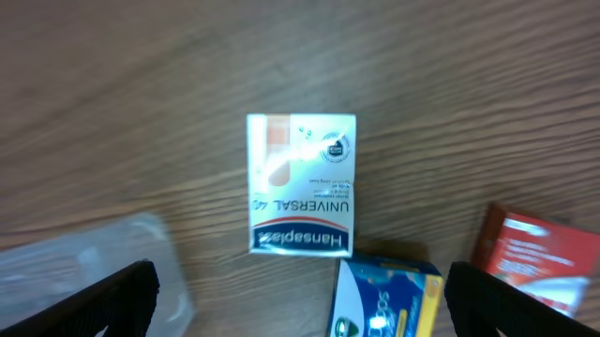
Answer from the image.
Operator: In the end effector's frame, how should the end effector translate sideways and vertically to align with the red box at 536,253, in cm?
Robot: right 18.0 centimetres; down 8.2 centimetres
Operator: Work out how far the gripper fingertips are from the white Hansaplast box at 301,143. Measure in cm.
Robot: 13.9 centimetres
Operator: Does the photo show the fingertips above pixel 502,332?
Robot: yes
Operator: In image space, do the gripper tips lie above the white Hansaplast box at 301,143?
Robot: no
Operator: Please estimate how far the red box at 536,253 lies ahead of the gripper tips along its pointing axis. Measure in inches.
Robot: 4.3 inches
